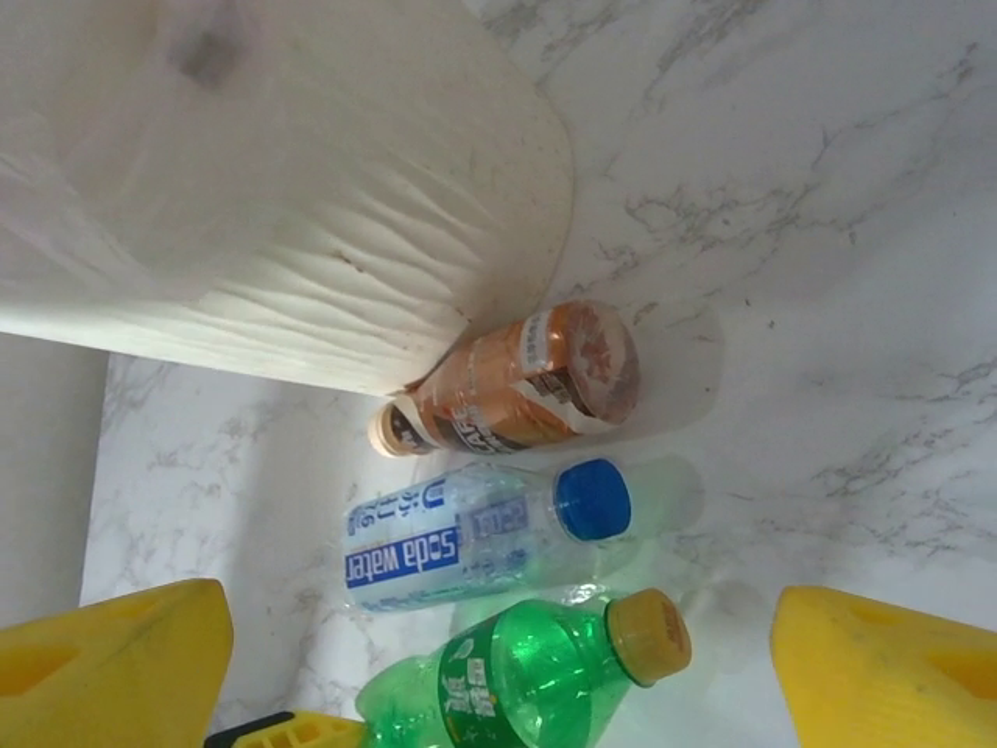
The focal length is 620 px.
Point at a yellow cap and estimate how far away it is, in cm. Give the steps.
Position in the image: (648, 635)
Edge pixels: (616, 652), (681, 619)
Size in the image = sqrt((681 - 616)^2 + (652 - 619)^2) = 73 px
Physical size: about 2.8 cm
Depth = focal length * physical size / size in the image = 620 * 2.8 / 73 = 23.8 cm
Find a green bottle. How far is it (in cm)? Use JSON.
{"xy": [538, 677], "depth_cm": 22.9}
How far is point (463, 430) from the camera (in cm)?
28.7
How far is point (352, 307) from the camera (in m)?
0.266
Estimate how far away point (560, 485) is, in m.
0.253
